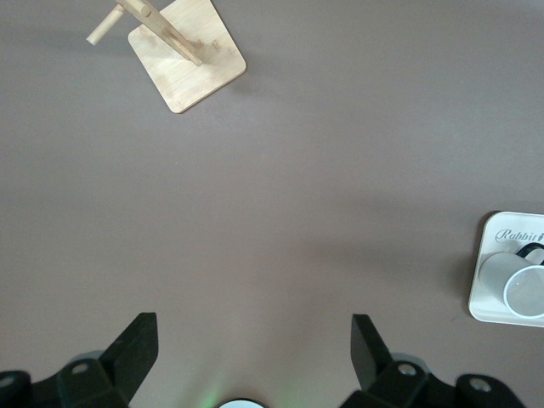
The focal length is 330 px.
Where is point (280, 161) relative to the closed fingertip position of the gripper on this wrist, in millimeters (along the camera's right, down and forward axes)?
(20, -148, 446)

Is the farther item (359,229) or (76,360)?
(359,229)

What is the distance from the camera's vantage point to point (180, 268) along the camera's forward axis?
2.160ft

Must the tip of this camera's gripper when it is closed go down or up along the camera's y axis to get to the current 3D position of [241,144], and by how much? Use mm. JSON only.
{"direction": "up", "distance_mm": 178}

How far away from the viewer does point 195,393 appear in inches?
27.93

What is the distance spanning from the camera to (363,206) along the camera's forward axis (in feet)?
2.029

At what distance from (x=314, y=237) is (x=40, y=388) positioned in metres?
0.551

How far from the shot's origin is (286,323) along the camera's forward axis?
66.9cm

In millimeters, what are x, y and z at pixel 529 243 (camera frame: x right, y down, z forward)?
(479, 67, 612)

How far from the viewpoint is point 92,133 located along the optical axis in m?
0.618

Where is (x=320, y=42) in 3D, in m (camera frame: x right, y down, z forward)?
(0.080, -0.288, 0.570)

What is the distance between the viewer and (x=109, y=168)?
629 millimetres

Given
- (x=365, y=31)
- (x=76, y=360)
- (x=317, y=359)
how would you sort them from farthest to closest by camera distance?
(x=317, y=359) → (x=365, y=31) → (x=76, y=360)

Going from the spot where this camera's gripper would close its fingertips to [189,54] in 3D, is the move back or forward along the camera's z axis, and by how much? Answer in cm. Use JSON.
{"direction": "forward", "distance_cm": 28.7}

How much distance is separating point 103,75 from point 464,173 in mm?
685

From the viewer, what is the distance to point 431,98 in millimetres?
578

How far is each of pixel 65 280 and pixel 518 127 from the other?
3.018 ft

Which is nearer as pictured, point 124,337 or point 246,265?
point 124,337

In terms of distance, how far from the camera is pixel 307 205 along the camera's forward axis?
2.044ft

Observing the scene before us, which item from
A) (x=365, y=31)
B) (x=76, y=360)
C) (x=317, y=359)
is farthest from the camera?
(x=317, y=359)

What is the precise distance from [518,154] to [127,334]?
692 millimetres

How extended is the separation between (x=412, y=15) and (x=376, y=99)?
146 millimetres

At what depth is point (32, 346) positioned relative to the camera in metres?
0.706

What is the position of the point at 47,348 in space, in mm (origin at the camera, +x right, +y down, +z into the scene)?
(-492, 304, 705)

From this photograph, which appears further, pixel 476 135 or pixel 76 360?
pixel 476 135

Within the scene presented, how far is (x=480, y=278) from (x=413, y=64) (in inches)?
16.38

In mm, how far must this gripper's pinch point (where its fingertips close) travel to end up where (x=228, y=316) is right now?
540
